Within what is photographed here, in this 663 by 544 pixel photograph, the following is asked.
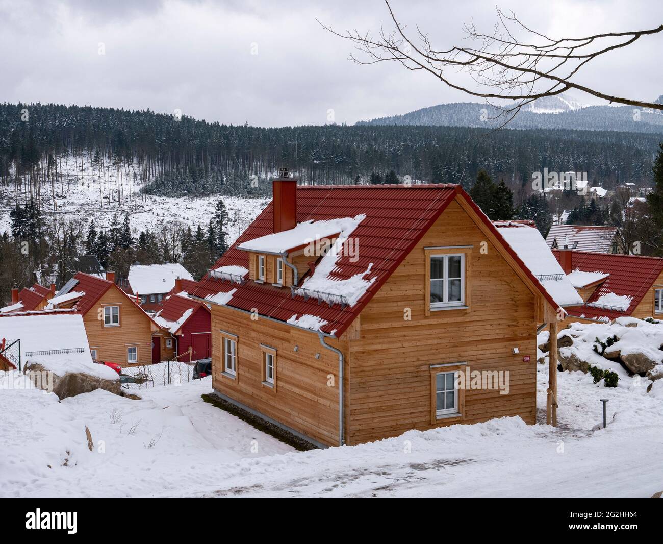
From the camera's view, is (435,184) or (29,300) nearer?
(435,184)

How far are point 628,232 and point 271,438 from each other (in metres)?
58.3

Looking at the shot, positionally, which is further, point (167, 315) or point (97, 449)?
point (167, 315)

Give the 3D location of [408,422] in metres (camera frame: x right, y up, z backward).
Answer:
(1.90, -3.72, -15.99)

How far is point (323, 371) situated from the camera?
16.0 metres

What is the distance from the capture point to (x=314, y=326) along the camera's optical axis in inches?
610

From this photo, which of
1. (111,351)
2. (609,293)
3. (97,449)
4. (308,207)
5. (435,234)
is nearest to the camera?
(97,449)

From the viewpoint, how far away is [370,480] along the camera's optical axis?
11.6 metres

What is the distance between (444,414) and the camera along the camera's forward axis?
16578mm

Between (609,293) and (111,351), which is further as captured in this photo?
(111,351)

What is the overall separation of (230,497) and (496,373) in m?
9.15

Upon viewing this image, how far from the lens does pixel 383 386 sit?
51.5ft

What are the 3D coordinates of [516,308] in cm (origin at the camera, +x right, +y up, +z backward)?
(498, -100, -1739)

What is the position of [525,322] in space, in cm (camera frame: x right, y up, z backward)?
(527, -138, -1756)

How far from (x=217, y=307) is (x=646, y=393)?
13982 mm

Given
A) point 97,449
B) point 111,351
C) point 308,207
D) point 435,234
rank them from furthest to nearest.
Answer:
point 111,351, point 308,207, point 435,234, point 97,449

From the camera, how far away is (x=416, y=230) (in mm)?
15625

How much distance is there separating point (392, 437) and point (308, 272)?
502cm

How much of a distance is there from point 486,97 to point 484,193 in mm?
56865

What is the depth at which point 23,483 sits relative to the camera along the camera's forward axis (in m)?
10.8

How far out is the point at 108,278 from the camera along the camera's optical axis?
179ft

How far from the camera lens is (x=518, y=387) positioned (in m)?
17.6

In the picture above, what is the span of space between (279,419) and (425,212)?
7137 mm
